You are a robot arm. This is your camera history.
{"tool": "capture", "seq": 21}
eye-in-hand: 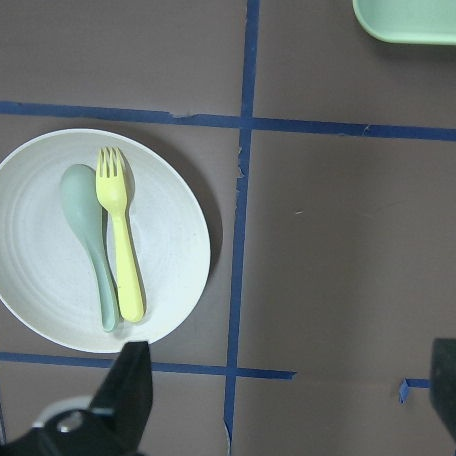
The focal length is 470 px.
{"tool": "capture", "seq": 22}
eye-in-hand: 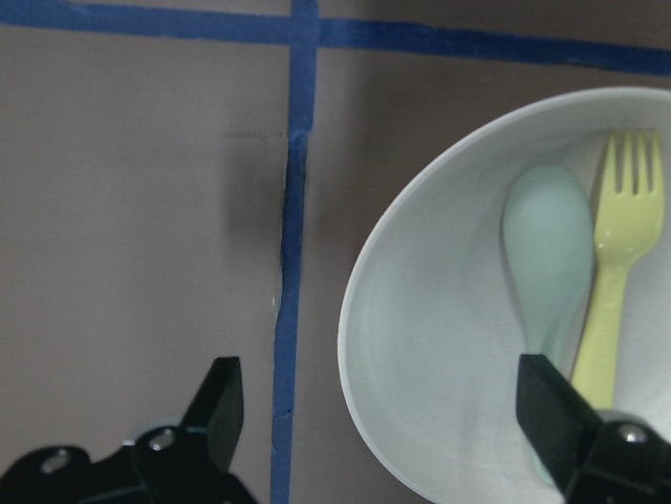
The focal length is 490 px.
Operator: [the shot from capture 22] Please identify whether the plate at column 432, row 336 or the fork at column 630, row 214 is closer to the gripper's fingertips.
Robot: The plate
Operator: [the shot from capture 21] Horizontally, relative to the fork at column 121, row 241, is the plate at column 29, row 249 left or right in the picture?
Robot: Left
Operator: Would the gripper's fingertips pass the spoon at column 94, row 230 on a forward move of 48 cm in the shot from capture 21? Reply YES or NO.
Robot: YES
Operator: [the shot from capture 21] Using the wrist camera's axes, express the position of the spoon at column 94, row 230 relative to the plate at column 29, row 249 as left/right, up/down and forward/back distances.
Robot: 6.3 cm to the right; 1.7 cm up; 1.5 cm back
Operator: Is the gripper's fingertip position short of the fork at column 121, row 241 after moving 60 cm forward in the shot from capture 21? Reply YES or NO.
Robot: NO
